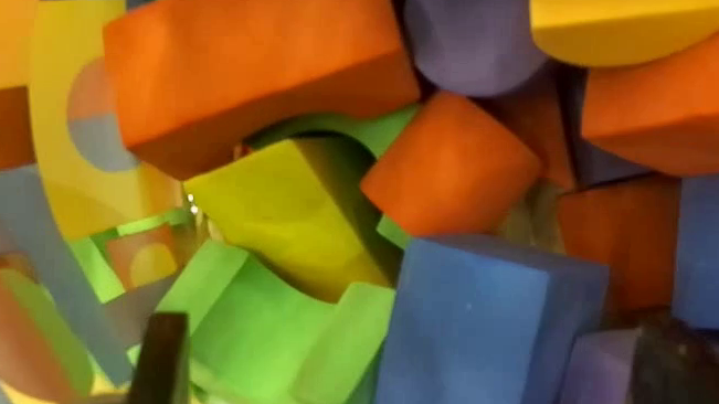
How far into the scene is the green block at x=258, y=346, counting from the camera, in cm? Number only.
23.6
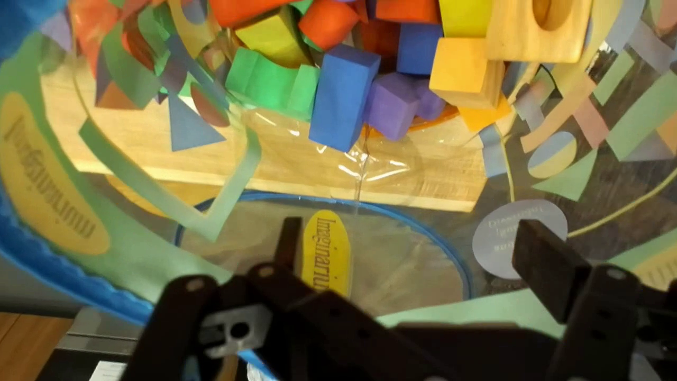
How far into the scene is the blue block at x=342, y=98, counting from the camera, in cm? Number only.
30.4
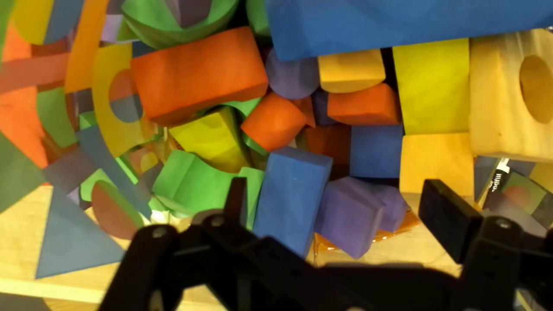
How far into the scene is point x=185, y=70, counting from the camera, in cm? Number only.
18.5
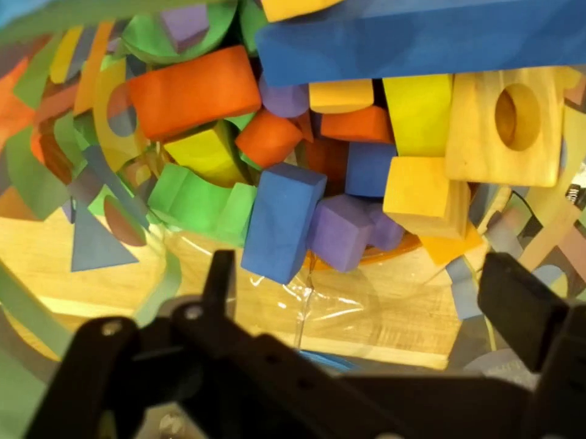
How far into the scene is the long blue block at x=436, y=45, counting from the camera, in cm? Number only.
22.2
